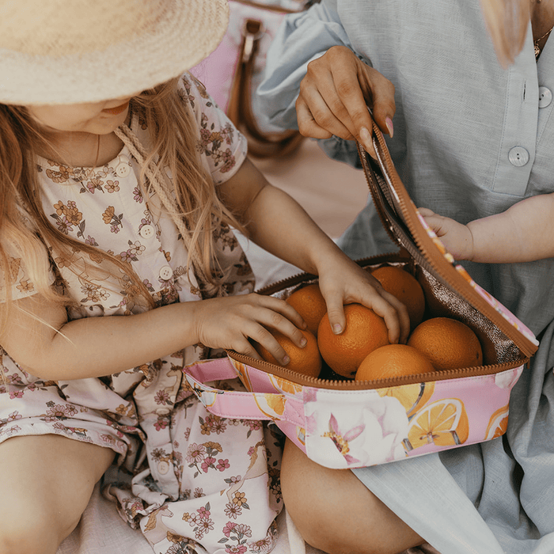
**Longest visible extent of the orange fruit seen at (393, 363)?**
66 mm

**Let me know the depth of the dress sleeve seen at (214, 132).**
958 mm

